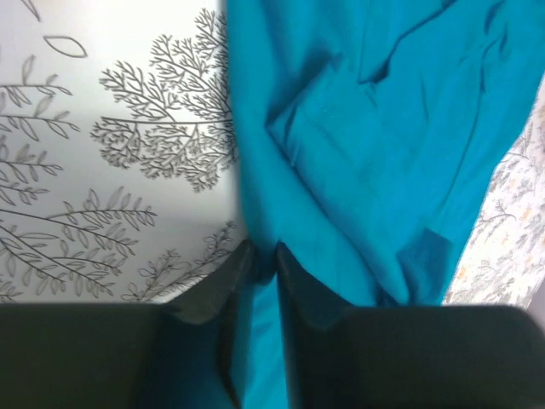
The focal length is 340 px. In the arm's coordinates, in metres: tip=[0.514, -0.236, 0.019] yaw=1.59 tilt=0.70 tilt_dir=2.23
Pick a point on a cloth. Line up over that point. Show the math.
Cloth: pixel (379, 110)
Spot straight below the gripper: (262, 248)
Offset right in the picture ≈ 0.061 m
Offset up in the picture ≈ 0.054 m
Picture right, in the arm's axes = (cos(yaw), sin(yaw)) = (cos(1.59), sin(1.59)) = (-0.019, 1.000)
Picture up, in the arm's axes = (-sin(yaw), cos(yaw)) = (-1.000, -0.019)
Move = offset right · picture right + offset up · picture up = 0.061 · (-0.019, 1.000) + 0.054 · (-1.000, -0.019) = (-0.055, 0.060) m
Target = tip + move = (0.514, -0.236) + (-0.055, 0.060) = (0.459, -0.176) m
Distance to move = √((-0.055)² + 0.060²) = 0.081 m
Already lined up (within 0.02 m)? 0.081 ≥ 0.02, so no
